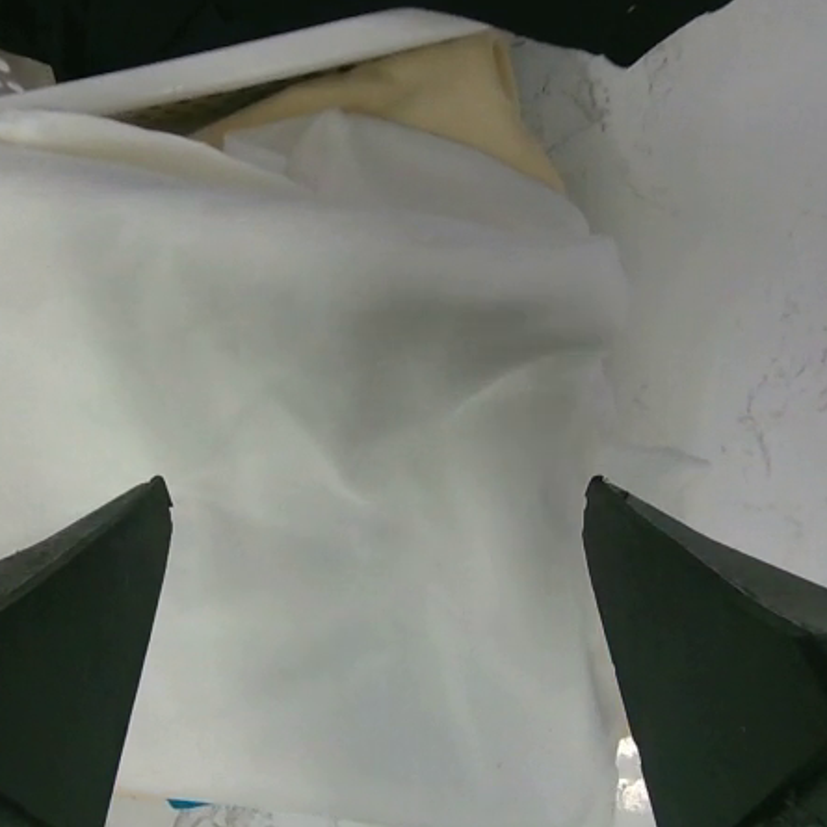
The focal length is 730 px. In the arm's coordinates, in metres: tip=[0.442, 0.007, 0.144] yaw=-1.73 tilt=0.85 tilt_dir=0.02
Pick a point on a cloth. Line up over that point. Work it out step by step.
Cloth: pixel (354, 372)
Spot straight below the gripper: (410, 474)
Error right in the image ≈ -0.011 m
Error up in the image ≈ 0.027 m
Image right, in the arm's axes = (cos(yaw), sin(yaw)) = (cos(-1.73), sin(-1.73)) = (-0.159, -0.987)
Image up, in the arm's axes = (-sin(yaw), cos(yaw)) = (0.987, -0.159)
Move = error right × image right + error up × image up = -0.011 × (-0.159, -0.987) + 0.027 × (0.987, -0.159) = (0.028, 0.007) m
Goal = tip + move = (0.442, 0.007) + (0.028, 0.007) = (0.470, 0.014) m
Distance to move = √(0.028² + 0.007²) = 0.029 m
Lined up before moving (within 0.02 m)? 0.029 ≥ 0.02, so no
